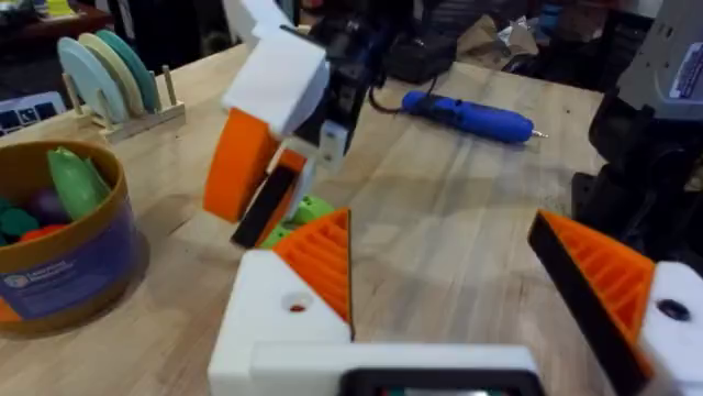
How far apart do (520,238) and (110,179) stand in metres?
0.413

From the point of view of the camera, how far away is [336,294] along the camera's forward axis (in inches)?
4.36

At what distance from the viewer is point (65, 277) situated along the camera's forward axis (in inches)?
10.94

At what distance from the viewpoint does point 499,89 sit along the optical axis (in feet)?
2.653

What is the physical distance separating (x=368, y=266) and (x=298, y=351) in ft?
1.007

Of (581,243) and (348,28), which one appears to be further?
(348,28)

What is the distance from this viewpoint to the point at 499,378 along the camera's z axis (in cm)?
7.7

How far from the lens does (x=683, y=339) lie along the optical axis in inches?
3.89

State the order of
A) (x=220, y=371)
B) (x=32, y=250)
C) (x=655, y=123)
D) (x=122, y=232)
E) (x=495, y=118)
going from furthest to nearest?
(x=495, y=118) → (x=655, y=123) → (x=122, y=232) → (x=32, y=250) → (x=220, y=371)

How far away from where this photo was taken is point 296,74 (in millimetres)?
219

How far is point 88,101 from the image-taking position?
20.82 inches

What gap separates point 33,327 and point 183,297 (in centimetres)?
10.3

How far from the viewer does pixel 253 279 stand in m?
0.112

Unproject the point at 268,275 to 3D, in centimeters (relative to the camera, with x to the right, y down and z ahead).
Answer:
(-2.3, 2.1, 11.4)

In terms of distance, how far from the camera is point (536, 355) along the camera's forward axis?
0.327m

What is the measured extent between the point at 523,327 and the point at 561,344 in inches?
1.26

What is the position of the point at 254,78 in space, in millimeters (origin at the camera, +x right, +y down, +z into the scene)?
(-51, -66, 215)

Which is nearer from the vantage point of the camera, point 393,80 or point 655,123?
point 655,123

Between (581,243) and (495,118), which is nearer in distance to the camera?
(581,243)

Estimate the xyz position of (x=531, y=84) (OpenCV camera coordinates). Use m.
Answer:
(0.392, -0.253, 0.858)

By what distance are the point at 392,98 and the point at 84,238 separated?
22.10 inches

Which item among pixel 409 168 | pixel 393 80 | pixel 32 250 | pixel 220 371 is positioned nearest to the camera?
pixel 220 371

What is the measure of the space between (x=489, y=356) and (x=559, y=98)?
854mm
